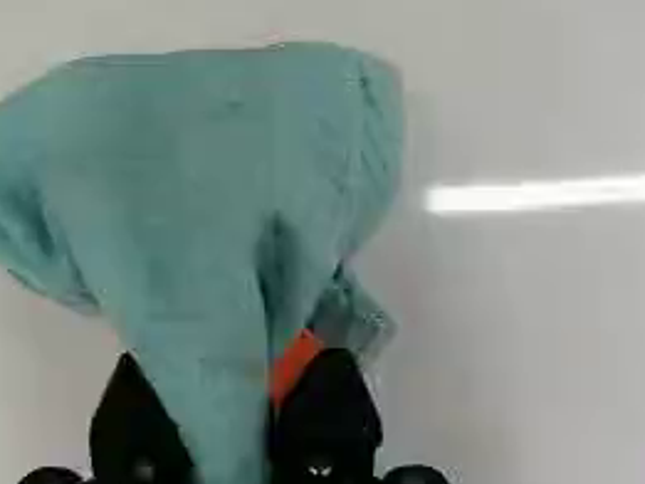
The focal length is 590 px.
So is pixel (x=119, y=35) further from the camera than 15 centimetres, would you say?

yes

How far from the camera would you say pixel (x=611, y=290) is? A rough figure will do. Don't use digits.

twenty-three centimetres

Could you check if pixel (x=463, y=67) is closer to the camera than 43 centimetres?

yes

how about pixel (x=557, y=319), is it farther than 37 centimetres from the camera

no

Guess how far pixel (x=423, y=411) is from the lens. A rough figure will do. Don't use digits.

twenty-one centimetres

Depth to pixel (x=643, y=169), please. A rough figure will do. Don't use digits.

twenty-five centimetres

